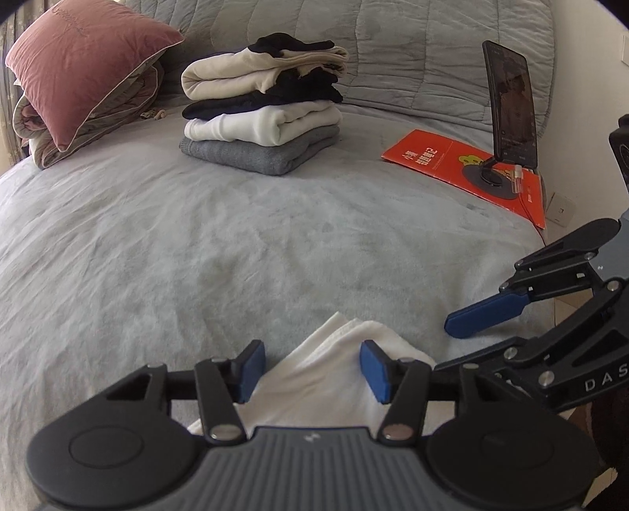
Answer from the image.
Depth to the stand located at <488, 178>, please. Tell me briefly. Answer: Depth: 33.5 centimetres.
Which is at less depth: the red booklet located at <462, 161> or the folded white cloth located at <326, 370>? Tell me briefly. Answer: Should be the folded white cloth.
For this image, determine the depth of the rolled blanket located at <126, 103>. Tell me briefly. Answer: Roughly 66.4 centimetres.
